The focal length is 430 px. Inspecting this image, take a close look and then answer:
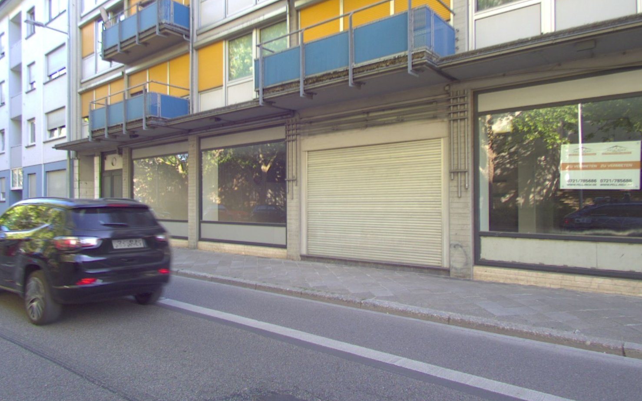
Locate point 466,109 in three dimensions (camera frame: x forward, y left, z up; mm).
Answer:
(8057, -2589, 1596)

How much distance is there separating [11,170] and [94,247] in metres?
24.0

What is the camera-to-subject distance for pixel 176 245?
494 cm

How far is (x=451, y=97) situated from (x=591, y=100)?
83.6 inches

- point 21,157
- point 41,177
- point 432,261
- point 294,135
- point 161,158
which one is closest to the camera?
point 432,261

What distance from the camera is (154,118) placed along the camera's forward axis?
39.1 ft

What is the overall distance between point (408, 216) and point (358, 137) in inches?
80.0

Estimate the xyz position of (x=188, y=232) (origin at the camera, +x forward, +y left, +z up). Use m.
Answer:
(5.14, 1.61, -0.38)

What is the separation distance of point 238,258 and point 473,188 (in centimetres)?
604

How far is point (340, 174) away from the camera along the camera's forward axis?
32.4 feet

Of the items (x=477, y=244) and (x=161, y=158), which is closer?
(x=477, y=244)

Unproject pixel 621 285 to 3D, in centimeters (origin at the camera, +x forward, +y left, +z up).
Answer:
(695, -444, -123)

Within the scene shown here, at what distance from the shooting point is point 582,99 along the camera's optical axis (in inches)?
282

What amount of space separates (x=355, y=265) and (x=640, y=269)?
478cm

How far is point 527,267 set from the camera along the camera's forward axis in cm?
765

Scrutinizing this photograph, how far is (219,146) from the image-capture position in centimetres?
1231

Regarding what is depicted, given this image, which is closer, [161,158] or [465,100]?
[465,100]

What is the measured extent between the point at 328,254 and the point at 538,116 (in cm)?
499

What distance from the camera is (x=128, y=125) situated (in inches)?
495

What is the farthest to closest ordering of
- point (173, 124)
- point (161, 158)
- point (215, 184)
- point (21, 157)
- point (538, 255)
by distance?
point (21, 157) > point (161, 158) > point (215, 184) > point (173, 124) > point (538, 255)

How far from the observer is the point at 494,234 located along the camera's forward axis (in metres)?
8.00

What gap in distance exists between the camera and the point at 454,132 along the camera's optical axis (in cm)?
824

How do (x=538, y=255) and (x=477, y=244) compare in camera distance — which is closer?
(x=538, y=255)
